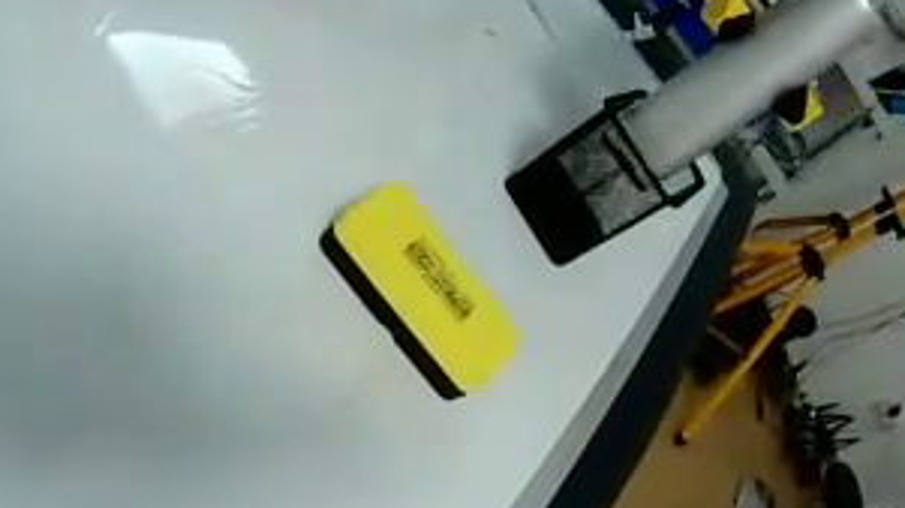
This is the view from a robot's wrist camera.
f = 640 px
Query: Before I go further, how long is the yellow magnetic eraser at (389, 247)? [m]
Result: About 0.109 meters.
